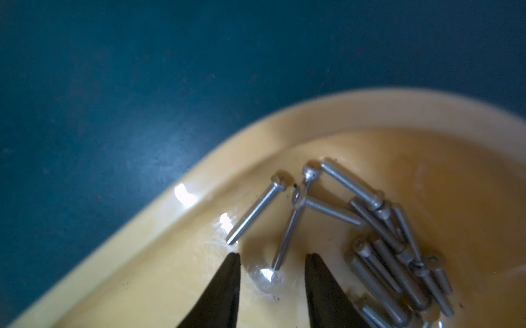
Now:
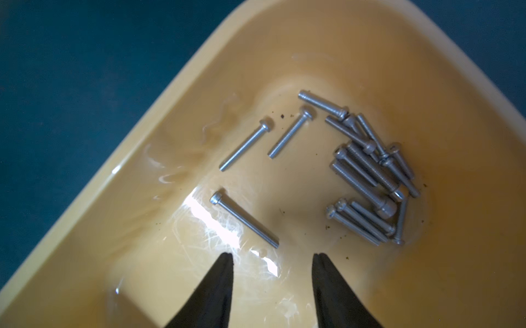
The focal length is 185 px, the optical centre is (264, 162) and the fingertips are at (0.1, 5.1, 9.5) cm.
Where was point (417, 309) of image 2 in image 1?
out of view
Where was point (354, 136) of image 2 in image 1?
[386, 235]
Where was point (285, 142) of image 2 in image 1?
[295, 220]
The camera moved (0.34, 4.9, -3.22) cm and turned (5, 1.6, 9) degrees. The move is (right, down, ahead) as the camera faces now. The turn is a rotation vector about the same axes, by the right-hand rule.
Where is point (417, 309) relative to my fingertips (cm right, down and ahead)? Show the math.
Same point in image 1: out of view, so can't triangulate
Depth: about 10.6 cm
Right of the camera: about 8.8 cm
Down from the camera: about 7.9 cm
Offset = (right, down, depth) - fingertips = (8.8, 7.9, 10.6) - (0.1, 5.1, 9.5) = (8.7, 2.8, 1.1) cm
Would closing now pinch that exact spot? no
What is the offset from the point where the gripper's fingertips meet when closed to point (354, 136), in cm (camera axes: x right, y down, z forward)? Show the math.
Same point in image 1: (386, 235)
Lens distortion: small
Corrected for the turn = (386, 235) rotated by (-5, -1.6, -9) degrees = (394, 232)
Parallax in y = 232 - 136 = 96 px
Pixels from centre = 232 - 162 = 70 px
Depth = (focal length * move down - pixels from centre * move ahead) / parallax = (185 * 4.9 - 70 * (-3.22)) / 96 = (906.5 - (-225.4)) / 96 = 1131.9 / 96 = 11.8 cm
Right of the camera: about 5.8 cm
Down from the camera: about -1.5 cm
Offset = (right, down, depth) - fingertips = (5.8, -1.5, 11.8) - (0.1, 5.1, 9.5) = (5.7, -6.6, 2.3) cm
Would closing now pinch that exact spot? no
